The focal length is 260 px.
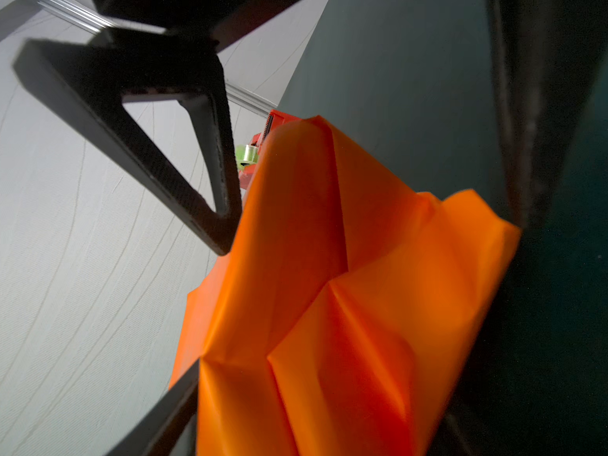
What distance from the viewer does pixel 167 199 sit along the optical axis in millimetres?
95

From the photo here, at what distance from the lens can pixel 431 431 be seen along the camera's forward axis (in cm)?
6.1

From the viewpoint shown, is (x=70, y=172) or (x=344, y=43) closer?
(x=344, y=43)

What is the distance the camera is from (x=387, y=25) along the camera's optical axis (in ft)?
0.742

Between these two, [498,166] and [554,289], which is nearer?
[554,289]

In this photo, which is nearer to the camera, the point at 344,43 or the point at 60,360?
the point at 344,43

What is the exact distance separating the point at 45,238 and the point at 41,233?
0.033ft

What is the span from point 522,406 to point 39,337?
0.548 meters

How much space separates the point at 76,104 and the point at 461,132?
14.5 centimetres

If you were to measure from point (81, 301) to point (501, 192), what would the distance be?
1.778ft

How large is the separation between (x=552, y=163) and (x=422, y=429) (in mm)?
85

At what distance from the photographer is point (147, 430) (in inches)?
2.53

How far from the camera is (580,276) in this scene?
0.070 meters

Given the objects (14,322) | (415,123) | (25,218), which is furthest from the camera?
(25,218)

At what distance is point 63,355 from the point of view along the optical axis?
388mm

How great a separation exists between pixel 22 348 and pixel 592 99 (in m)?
0.597

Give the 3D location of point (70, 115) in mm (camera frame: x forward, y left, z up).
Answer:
(78, 69, 31)

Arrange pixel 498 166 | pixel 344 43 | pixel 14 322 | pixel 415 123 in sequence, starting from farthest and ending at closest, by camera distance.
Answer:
pixel 14 322
pixel 344 43
pixel 415 123
pixel 498 166

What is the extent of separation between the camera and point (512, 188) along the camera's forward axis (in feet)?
0.301

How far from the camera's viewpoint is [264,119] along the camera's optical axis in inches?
29.12

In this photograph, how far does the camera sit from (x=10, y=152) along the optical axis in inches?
18.07

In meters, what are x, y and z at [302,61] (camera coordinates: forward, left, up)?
(0.558, 0.004, 0.337)

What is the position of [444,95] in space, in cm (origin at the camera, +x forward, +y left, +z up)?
(13.6, -7.5, 6.6)
